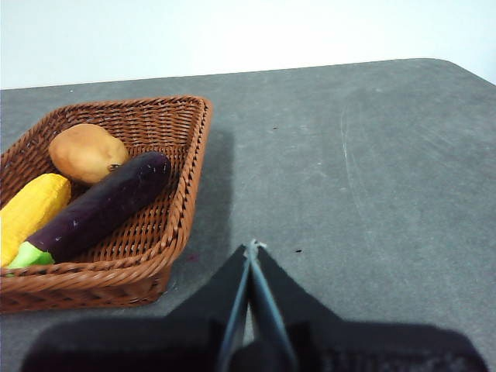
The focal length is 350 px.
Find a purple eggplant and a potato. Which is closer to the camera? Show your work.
Purple eggplant: pixel (105, 204), depth ≈ 28.3 cm
Potato: pixel (86, 151), depth ≈ 31.8 cm
Compare the depths: 28.3 < 31.8
Closer: purple eggplant
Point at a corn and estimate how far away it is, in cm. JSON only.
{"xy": [29, 212], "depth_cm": 27.4}
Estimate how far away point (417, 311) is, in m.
0.24
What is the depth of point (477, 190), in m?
0.34
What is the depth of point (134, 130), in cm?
43.1
